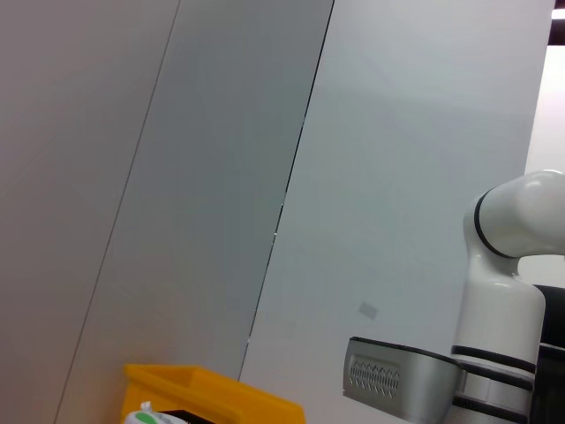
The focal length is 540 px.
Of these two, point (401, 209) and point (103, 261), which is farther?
point (401, 209)

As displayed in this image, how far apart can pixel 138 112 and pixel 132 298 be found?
0.766ft

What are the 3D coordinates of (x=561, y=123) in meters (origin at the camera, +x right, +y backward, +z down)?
(1.226, -2.332, -0.391)

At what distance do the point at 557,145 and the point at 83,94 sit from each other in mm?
2253

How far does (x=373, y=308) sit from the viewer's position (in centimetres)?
92.5

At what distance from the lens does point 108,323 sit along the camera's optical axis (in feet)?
2.156

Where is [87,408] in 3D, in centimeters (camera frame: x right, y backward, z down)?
(-22.5, -64.8, 23.2)

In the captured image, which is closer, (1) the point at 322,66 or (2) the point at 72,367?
(2) the point at 72,367

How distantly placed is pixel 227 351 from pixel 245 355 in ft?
0.214

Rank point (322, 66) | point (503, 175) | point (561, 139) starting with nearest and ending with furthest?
point (503, 175), point (322, 66), point (561, 139)

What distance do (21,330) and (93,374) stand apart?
0.417ft

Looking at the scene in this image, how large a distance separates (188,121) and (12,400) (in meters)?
0.392

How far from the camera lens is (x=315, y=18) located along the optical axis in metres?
1.011

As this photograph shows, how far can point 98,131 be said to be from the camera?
59.9 centimetres

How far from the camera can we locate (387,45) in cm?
100.8

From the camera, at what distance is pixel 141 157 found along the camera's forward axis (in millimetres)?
665

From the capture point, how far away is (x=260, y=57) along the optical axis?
864 mm

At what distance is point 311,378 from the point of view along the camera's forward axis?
0.932 metres

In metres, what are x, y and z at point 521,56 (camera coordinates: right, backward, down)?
(0.421, -0.933, -0.272)

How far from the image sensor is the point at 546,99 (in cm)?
236.5

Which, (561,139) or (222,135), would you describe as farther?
(561,139)

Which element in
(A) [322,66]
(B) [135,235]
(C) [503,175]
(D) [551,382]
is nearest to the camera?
(B) [135,235]

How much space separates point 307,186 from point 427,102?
0.858ft
